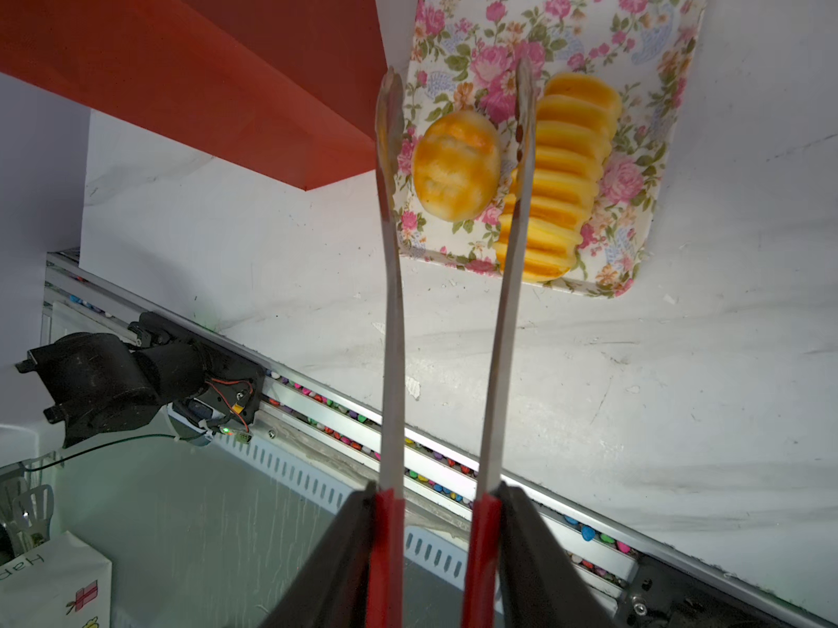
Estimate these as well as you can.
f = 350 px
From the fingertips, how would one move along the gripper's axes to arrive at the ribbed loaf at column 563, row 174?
right by 9.1 cm, then up by 5.5 cm, then forward by 20.4 cm
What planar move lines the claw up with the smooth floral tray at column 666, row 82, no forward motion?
right by 17.2 cm, then up by 11.1 cm
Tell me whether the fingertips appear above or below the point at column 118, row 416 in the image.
below
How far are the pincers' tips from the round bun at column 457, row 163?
about 23.3 cm
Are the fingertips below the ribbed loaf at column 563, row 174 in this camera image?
yes
